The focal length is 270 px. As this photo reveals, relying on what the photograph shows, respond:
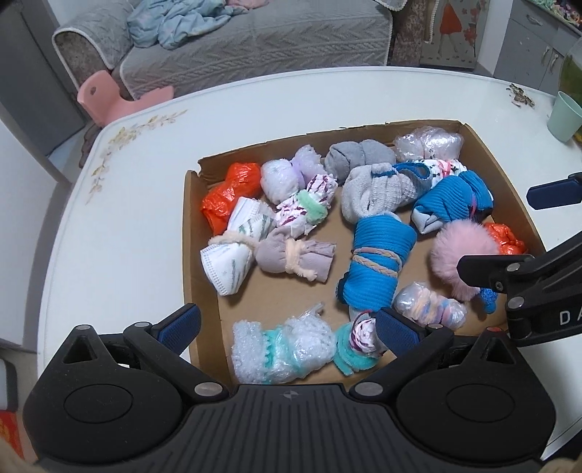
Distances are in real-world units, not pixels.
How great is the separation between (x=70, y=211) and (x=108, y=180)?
9.0cm

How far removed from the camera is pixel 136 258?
0.905 feet

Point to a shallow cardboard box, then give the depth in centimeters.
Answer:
(189, 218), 23.0 centimeters

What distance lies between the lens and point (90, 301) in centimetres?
25.9

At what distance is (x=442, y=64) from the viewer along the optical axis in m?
1.017

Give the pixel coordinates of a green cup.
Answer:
[563,116]

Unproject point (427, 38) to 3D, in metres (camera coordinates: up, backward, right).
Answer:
(0.895, -0.788, 0.560)

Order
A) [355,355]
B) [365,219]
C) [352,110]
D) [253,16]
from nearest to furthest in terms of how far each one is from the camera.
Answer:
[355,355] → [365,219] → [352,110] → [253,16]

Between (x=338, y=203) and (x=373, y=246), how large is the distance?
78mm

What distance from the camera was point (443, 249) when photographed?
8.17 inches

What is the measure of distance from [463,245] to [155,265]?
302 mm

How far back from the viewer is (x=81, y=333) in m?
0.076

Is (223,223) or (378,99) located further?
(378,99)

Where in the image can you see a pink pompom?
[461, 250]

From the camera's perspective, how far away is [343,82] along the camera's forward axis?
1.214 ft

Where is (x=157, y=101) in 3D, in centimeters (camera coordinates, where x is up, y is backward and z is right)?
(47.6, -69.9, -43.7)

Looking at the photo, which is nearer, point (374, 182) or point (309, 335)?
point (309, 335)

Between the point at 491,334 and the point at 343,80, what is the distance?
1.389 ft

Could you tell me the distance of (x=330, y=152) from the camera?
0.849 ft

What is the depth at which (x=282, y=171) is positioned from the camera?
25.8cm
